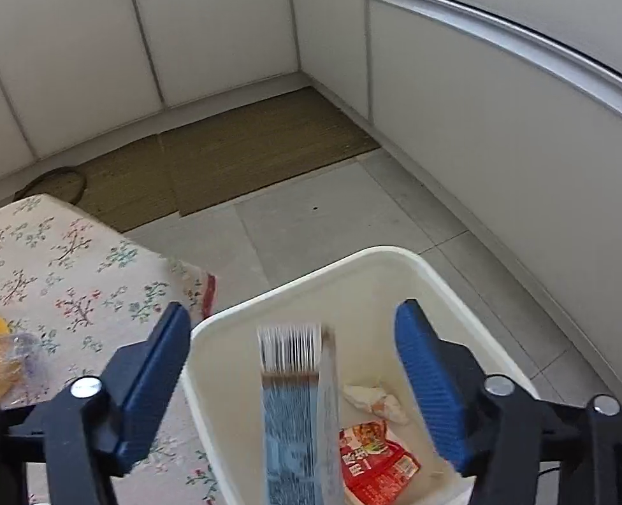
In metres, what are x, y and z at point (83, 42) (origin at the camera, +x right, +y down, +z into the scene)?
(-0.559, -0.502, 0.744)

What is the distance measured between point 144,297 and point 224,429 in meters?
0.141

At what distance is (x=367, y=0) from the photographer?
60.5 cm

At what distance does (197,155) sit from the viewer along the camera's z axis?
37.53 inches

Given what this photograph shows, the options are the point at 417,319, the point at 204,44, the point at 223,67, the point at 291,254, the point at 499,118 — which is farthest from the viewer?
the point at 223,67

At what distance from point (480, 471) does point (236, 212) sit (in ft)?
2.549

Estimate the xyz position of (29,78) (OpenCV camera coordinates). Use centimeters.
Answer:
(-71.0, -42.2, 73.0)

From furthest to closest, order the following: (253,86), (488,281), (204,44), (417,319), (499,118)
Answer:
1. (253,86)
2. (204,44)
3. (488,281)
4. (499,118)
5. (417,319)

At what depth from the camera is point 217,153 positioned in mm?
950

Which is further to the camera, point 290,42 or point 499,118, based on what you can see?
point 290,42

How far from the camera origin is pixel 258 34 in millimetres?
934

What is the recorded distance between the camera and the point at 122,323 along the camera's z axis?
1.062 ft

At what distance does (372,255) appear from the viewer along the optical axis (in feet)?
1.150

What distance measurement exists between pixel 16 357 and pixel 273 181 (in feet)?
2.193

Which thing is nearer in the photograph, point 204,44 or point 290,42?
point 204,44

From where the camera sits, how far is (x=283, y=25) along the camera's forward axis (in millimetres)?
942

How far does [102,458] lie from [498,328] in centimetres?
61.8

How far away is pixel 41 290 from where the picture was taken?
1.159ft

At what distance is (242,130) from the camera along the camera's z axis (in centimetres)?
100.8

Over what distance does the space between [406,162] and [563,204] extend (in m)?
0.438

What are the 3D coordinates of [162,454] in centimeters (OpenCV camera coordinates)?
(-10.4, 14.9, 24.3)

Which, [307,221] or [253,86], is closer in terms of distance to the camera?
[307,221]

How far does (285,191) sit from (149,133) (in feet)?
1.618
